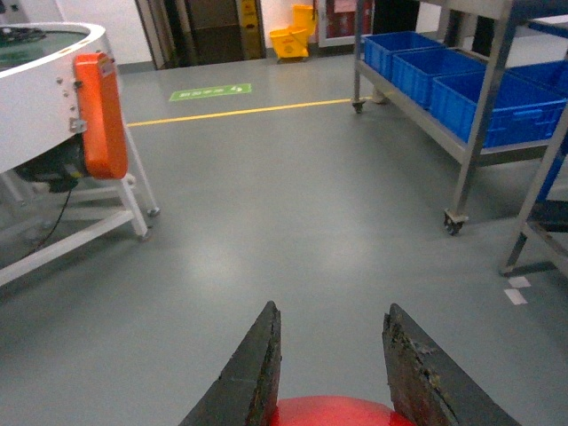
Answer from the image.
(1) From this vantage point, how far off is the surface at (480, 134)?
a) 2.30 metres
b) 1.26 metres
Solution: b
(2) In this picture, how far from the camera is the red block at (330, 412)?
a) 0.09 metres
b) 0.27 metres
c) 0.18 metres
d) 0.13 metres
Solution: a
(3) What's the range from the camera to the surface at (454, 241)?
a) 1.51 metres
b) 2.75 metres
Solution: a
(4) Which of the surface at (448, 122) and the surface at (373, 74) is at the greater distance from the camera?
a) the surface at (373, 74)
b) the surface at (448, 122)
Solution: a
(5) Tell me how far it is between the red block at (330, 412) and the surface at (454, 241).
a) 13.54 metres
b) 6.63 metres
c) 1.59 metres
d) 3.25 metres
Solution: c
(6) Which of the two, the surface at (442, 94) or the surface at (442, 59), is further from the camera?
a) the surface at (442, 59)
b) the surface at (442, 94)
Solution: a
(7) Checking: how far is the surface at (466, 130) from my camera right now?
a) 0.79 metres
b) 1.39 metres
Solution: b
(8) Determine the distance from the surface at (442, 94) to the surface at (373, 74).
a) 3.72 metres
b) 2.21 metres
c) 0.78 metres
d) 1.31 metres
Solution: c
